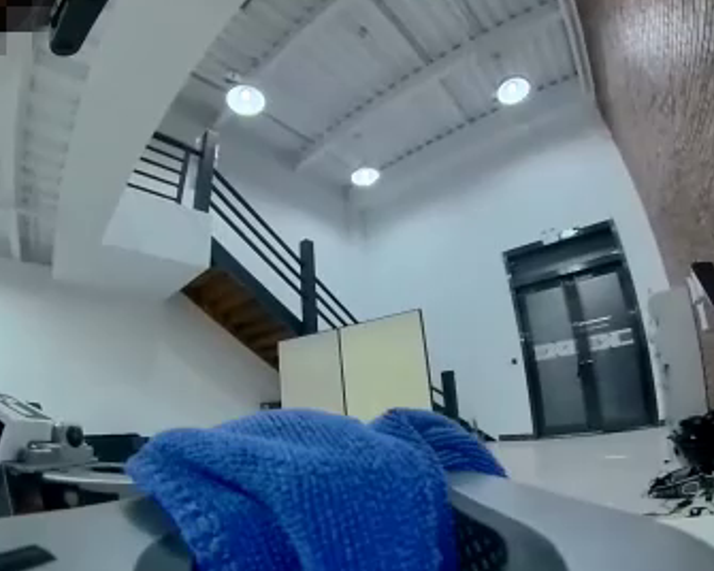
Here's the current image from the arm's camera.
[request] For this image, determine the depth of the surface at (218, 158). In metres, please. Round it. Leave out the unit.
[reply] 5.26
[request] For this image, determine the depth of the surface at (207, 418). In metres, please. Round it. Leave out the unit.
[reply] 3.99
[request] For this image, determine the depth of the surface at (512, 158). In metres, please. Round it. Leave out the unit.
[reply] 5.53
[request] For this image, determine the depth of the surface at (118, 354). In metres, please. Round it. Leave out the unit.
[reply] 3.38
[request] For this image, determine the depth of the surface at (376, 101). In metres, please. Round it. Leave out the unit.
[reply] 5.41
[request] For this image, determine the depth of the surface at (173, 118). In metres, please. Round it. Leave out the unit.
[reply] 4.68
